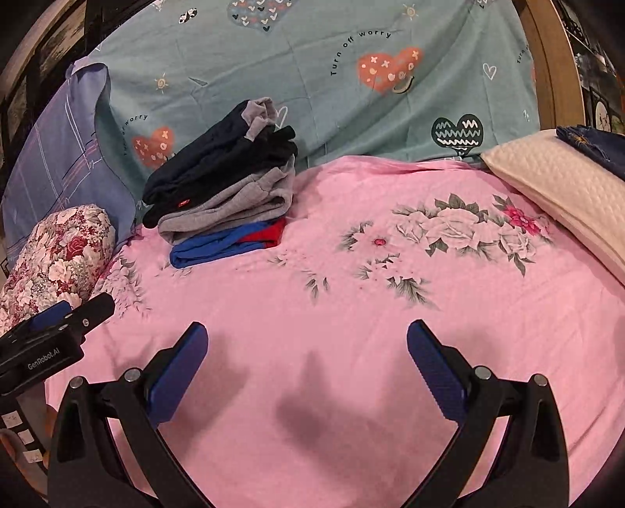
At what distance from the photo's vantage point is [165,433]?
0.153 metres

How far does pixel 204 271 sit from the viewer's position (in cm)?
35.7

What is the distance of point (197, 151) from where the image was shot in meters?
0.317

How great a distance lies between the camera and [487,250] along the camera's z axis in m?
0.245

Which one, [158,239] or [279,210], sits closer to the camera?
[279,210]

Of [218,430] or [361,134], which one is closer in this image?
[218,430]

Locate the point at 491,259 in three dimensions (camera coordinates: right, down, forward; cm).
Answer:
(22.4, 0.6, 23.3)

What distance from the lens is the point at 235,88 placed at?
1.346 ft

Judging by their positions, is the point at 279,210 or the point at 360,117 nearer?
the point at 279,210

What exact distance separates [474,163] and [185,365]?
0.579 meters

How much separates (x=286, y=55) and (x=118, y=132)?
49.1 centimetres

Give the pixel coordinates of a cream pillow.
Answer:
[559,188]

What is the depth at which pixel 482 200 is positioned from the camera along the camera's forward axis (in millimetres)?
326

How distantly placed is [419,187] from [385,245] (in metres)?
0.172

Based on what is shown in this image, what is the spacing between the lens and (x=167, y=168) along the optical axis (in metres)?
0.337

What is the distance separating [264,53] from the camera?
0.367m

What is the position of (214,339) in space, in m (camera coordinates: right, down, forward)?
(-0.107, 0.096, 0.246)
